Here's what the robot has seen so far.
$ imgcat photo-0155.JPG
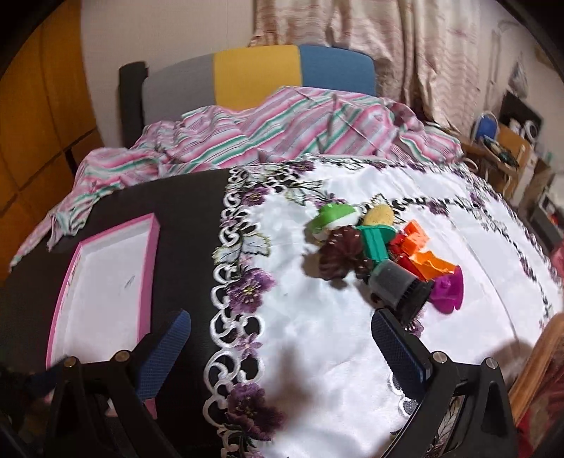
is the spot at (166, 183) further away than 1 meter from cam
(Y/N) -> N
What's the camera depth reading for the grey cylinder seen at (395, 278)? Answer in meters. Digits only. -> 0.202
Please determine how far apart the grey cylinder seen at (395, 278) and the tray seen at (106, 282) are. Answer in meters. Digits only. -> 0.394
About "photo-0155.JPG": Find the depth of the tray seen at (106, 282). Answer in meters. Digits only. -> 0.252
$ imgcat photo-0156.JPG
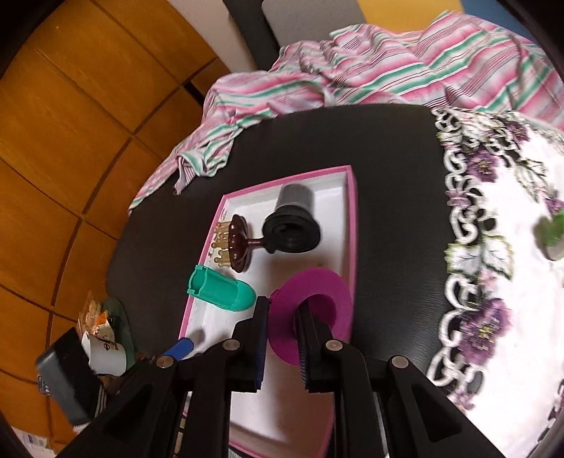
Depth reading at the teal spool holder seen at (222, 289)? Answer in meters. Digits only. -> 0.223
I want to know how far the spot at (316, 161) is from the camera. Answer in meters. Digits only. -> 0.290
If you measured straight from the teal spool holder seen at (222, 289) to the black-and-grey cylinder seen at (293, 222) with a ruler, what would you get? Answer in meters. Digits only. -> 0.102
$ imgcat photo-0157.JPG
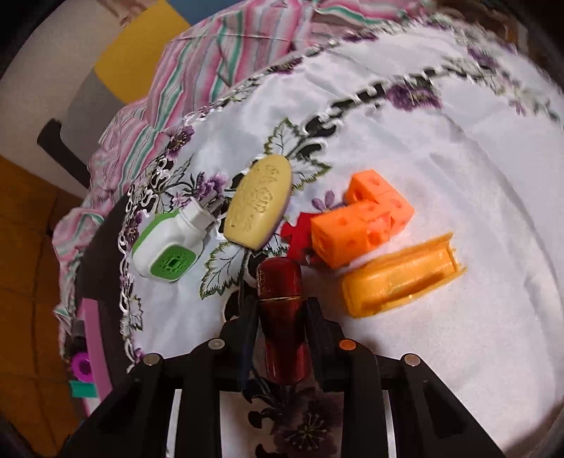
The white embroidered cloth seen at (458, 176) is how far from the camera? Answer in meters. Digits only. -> 0.106
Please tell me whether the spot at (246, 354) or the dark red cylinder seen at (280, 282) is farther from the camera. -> dark red cylinder seen at (280, 282)
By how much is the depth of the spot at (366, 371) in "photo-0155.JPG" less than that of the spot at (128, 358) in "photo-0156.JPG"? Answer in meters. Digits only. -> 0.159
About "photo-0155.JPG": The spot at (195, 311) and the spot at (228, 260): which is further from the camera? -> spot at (228, 260)
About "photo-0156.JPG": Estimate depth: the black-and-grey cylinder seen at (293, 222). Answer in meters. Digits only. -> 0.201
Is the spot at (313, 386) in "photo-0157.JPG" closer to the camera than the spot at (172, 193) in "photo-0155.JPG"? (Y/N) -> Y
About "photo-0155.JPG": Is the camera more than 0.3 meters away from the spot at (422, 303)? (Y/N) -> N
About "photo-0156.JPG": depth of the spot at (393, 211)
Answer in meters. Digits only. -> 0.203
